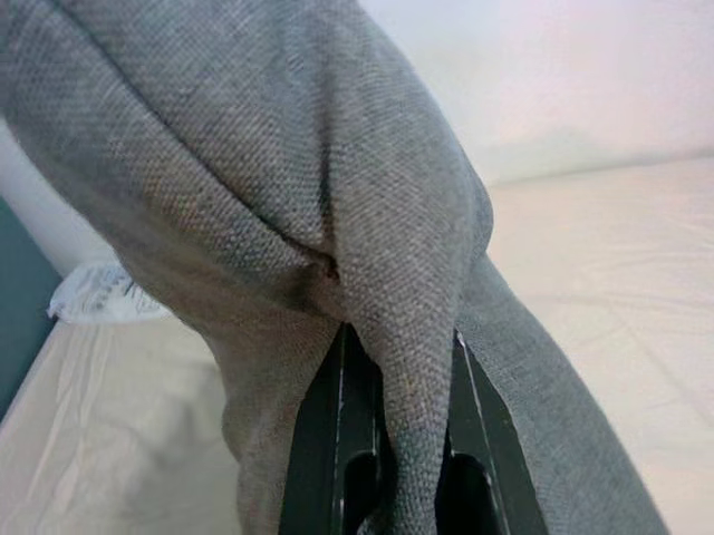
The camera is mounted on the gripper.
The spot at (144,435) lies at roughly 60.6 centimeters from the camera.
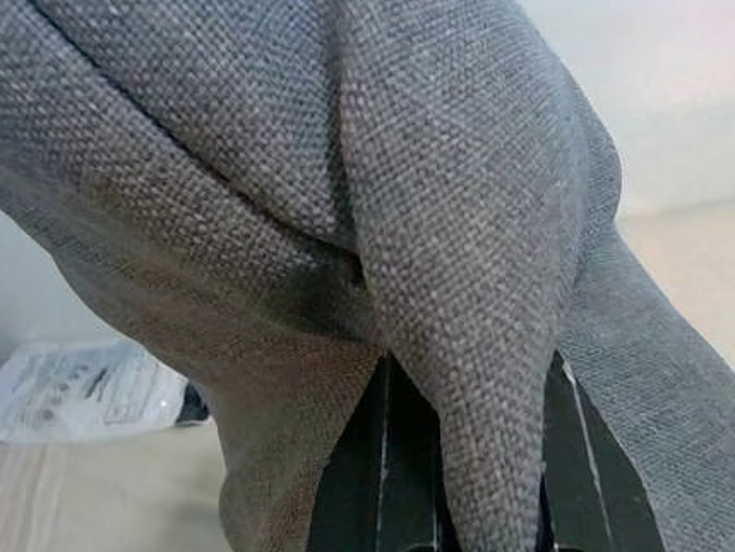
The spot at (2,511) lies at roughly 74.4 centimeters from the camera.
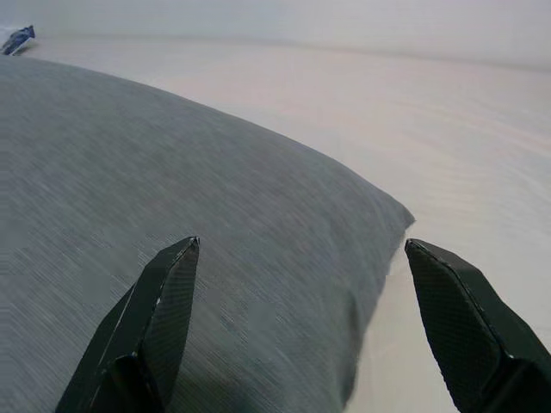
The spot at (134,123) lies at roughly 19.9 centimeters from the camera.
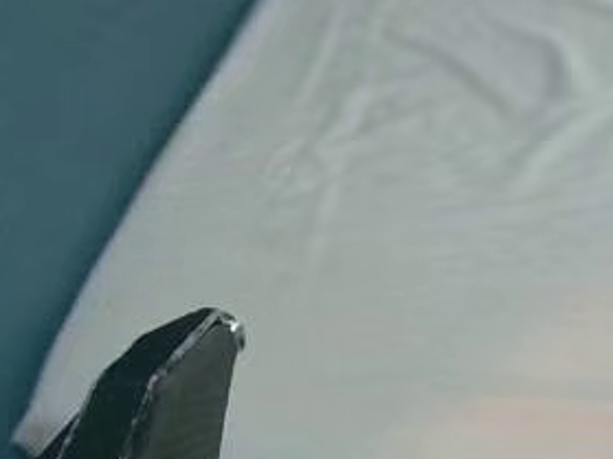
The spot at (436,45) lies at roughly 80.3 centimeters from the camera.
